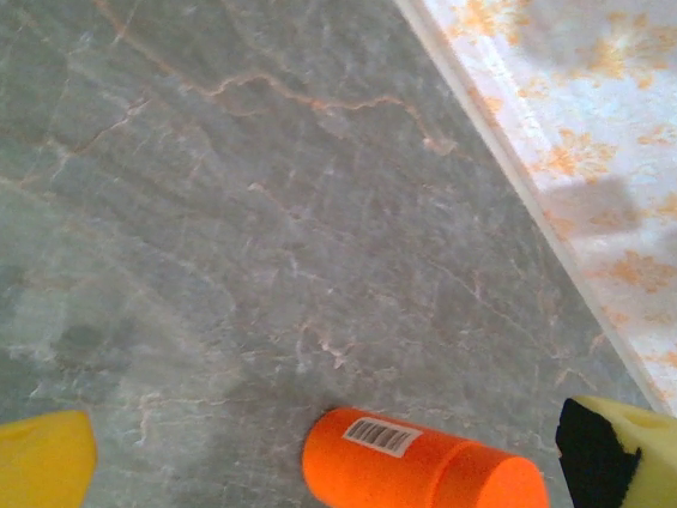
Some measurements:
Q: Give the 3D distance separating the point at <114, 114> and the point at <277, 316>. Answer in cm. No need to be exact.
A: They're about 13 centimetres apart.
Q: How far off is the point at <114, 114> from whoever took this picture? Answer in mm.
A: Roughly 206 millimetres from the viewpoint.
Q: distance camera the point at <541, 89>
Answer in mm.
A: Looks like 368 millimetres.
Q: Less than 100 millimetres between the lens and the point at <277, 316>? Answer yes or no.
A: No.
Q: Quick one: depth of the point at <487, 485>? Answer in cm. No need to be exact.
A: The camera is 18 centimetres from the point at <487, 485>.
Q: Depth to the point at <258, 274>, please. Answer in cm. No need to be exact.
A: Close to 24 centimetres.
